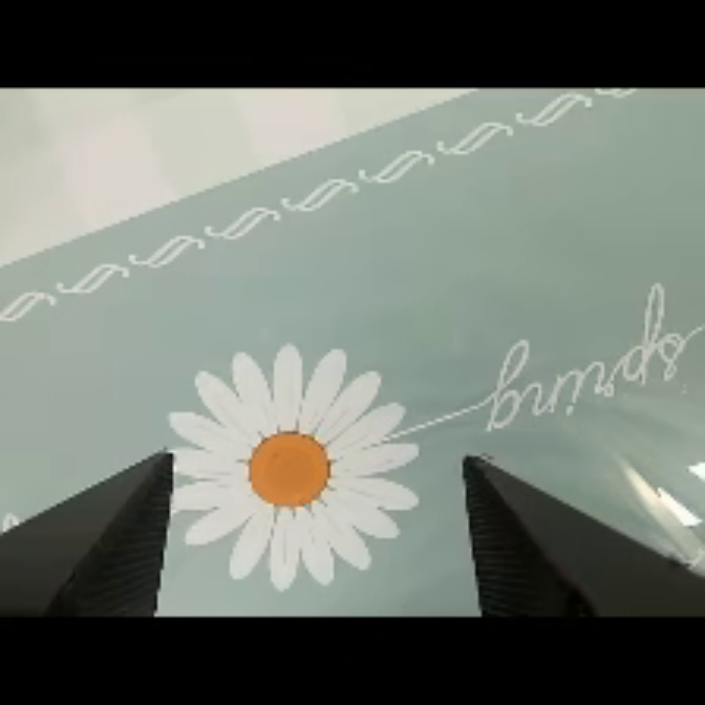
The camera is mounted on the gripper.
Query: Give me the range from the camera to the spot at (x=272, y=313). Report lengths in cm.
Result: I'd estimate 33.6 cm.
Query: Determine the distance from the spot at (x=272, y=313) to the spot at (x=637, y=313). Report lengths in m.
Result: I'd say 0.166 m.
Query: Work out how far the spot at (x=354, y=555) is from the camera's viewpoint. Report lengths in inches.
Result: The spot at (x=354, y=555) sits about 14.5 in away.
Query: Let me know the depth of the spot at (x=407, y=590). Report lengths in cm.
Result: Approximately 37.4 cm.
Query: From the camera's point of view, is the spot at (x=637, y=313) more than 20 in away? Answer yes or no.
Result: no
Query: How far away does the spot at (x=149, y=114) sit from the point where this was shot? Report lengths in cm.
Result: Somewhere near 31.2 cm.
